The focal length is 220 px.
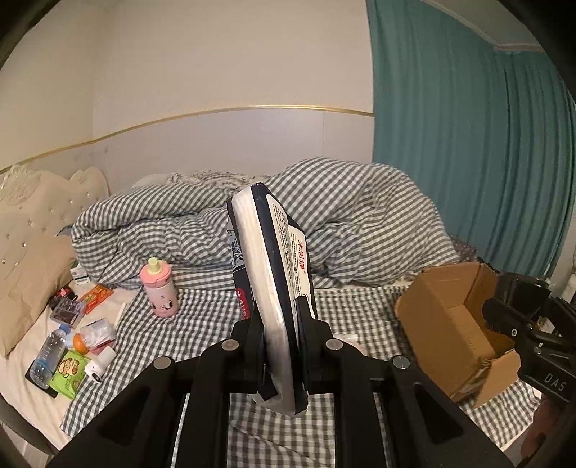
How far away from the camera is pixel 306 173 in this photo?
541 mm

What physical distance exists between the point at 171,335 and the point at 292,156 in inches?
46.41

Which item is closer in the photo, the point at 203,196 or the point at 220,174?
the point at 203,196

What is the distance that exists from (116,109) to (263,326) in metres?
1.847

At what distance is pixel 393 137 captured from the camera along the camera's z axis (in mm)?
1244

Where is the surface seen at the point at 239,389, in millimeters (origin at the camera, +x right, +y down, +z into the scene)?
(-13, 48, 62)

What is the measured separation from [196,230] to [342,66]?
130.0 centimetres

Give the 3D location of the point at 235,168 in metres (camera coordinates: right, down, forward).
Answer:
(-0.277, -0.491, 1.317)

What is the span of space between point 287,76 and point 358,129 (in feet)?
1.785

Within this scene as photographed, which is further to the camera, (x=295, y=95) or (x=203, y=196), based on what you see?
(x=295, y=95)

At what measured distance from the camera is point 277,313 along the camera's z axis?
90 mm

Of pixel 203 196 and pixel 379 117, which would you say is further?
pixel 379 117

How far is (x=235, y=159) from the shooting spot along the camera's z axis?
1291mm

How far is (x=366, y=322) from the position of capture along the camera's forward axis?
1.587ft

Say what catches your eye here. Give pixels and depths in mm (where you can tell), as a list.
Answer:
- dark tissue pack [274,274]: 93 mm
- green snack packet [67,373]
- heaped checked duvet [342,216]: 570 mm
- teal curtain [468,144]
- water bottle [47,355]
- white roll [101,364]

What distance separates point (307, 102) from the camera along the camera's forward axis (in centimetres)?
112.7

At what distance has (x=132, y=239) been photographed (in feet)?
1.896

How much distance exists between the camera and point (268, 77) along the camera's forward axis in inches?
41.34
